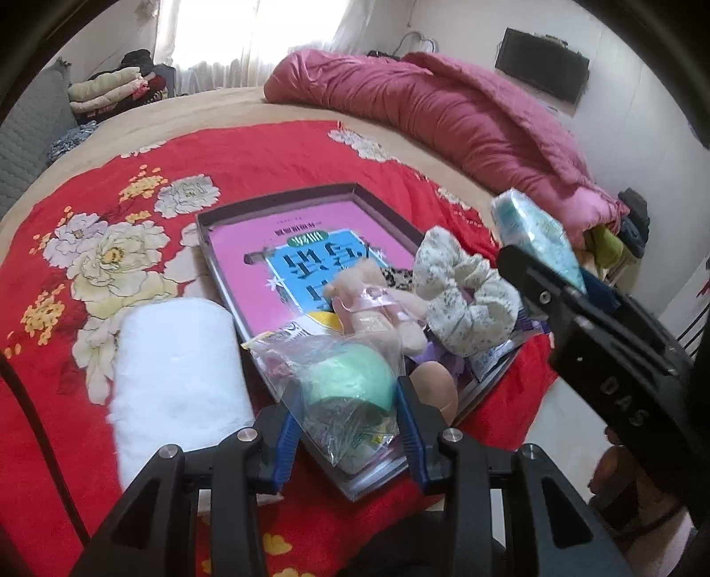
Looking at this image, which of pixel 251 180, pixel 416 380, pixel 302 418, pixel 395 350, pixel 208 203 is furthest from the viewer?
pixel 251 180

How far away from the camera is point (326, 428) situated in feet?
0.347

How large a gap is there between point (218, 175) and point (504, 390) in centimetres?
49.8

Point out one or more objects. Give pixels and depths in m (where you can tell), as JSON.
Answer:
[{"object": "small plush bear", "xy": [377, 302], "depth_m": 0.170}, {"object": "green sponge ball", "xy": [346, 382], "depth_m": 0.105}, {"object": "red flowered blanket", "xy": [111, 191]}, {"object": "dark shallow box", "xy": [284, 200], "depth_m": 0.311}, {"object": "floral scrunchie", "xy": [462, 293], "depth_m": 0.203}, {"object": "white rolled towel", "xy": [178, 382], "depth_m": 0.111}]

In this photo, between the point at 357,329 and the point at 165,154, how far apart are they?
55.9 cm

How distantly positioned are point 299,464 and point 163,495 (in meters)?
0.124

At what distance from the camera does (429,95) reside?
1.895 ft

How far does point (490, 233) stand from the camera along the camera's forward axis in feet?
1.302

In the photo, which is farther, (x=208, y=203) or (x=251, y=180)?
(x=251, y=180)

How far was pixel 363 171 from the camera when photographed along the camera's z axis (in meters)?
0.459

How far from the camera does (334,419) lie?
104 millimetres

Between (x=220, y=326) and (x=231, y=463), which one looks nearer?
(x=231, y=463)

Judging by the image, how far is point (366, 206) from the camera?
1.160 ft

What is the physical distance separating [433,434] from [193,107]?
127.9 centimetres

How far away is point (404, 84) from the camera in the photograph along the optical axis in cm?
62.3

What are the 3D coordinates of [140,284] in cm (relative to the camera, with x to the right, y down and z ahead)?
(-21.5, -2.6, 21.6)

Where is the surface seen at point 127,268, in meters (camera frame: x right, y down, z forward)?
(-0.252, -0.047, 0.228)

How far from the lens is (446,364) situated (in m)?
0.188
